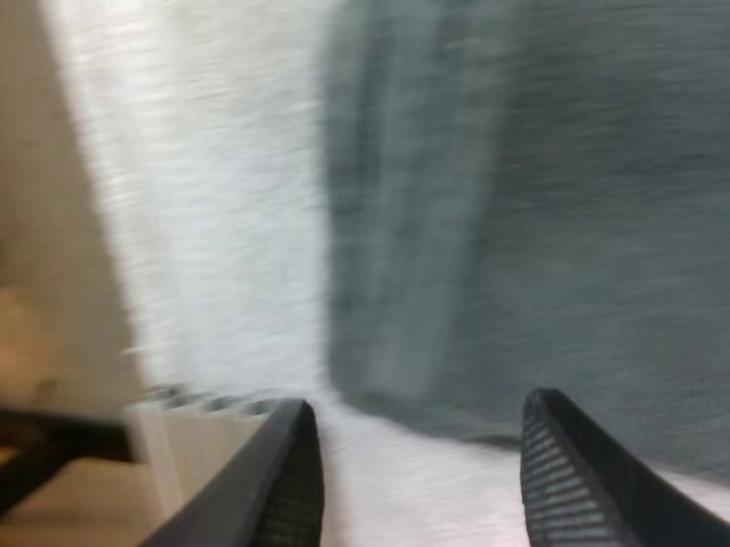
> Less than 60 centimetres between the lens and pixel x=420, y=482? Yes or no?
yes
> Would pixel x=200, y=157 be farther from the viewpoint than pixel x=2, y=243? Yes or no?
no
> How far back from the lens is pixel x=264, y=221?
The range from the camera to pixel x=264, y=221 is 23.8 centimetres.
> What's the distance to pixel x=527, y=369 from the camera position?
The distance between the lens and pixel x=527, y=369 is 21.5 centimetres.
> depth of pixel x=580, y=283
Pixel x=580, y=283 is at a depth of 19.8 centimetres.
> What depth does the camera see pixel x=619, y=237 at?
The depth of pixel x=619, y=237 is 18.9 centimetres.
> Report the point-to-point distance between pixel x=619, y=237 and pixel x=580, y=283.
The direct distance between pixel x=619, y=237 and pixel x=580, y=283 works out to 1.7 centimetres.
